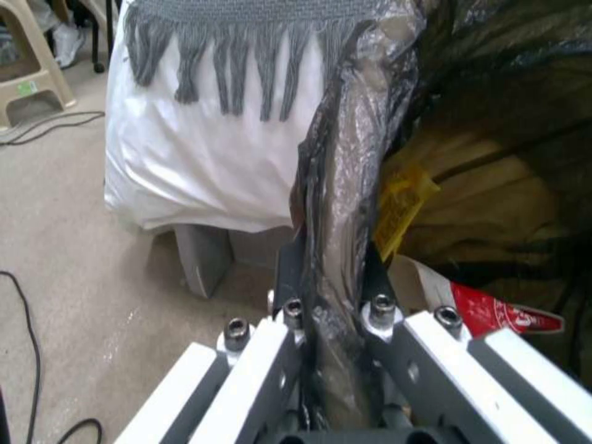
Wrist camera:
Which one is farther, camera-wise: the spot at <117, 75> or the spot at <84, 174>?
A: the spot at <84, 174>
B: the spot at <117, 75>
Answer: A
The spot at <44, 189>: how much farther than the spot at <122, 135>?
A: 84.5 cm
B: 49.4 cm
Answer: B
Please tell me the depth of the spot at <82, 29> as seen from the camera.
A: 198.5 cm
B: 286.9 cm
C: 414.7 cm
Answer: A
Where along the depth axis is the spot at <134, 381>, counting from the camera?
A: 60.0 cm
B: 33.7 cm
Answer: A
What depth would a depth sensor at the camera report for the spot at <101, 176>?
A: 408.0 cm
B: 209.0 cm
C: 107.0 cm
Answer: C
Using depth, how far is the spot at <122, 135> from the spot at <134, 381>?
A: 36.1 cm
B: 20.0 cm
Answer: A
